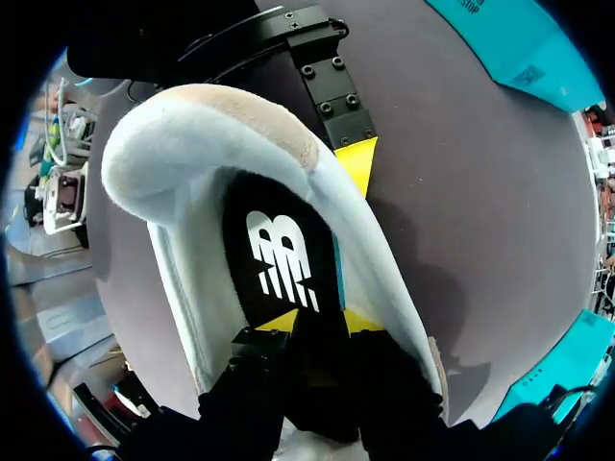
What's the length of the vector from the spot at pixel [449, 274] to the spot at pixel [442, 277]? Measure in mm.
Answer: About 6mm, straight-line.
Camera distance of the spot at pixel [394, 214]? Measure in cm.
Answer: 13.3cm.
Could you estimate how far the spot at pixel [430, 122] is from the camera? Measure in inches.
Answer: Estimated at 4.9in.
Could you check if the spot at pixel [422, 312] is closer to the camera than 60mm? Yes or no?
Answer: No
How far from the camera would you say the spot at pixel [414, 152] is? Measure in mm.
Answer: Close to 128mm.
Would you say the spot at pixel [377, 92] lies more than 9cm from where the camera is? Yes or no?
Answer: Yes
